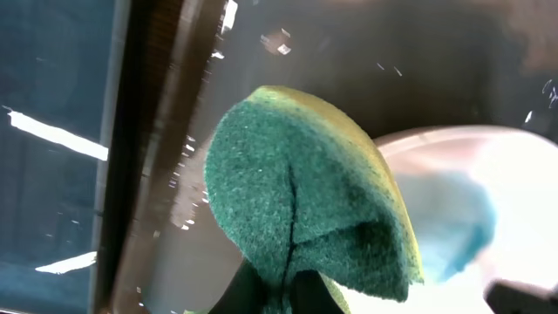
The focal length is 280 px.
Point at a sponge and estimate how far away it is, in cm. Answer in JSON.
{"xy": [307, 204], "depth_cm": 7.5}
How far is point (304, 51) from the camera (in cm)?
12.4
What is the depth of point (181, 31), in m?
0.119
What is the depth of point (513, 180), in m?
0.147
